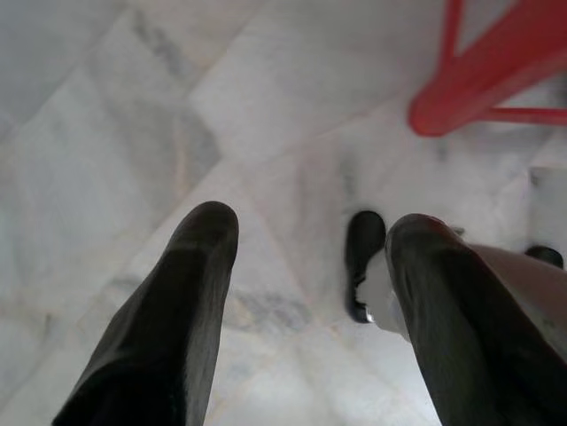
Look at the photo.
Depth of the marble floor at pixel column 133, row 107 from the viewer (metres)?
0.687 m
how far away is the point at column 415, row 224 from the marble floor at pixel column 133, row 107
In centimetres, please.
70.4 cm
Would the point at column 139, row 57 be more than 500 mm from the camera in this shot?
Yes
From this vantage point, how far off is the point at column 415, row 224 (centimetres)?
9.7 cm
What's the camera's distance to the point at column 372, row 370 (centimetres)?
65.8 cm
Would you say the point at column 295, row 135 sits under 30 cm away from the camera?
No
